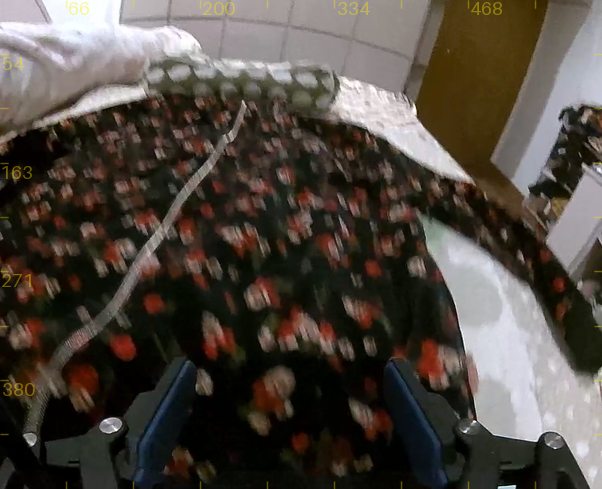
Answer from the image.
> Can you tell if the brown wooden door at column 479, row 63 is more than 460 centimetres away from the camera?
no
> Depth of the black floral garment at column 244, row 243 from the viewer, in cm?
22.6
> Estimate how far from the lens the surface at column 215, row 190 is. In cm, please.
30.3
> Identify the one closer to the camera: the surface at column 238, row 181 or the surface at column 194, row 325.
surface at column 194, row 325
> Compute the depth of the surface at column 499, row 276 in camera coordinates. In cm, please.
31.7
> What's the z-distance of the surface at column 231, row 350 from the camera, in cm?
16.9
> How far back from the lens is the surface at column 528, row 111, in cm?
222.8
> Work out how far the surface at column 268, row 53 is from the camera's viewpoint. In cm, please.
202.4
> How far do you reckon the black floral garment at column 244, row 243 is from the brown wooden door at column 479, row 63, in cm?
318.3
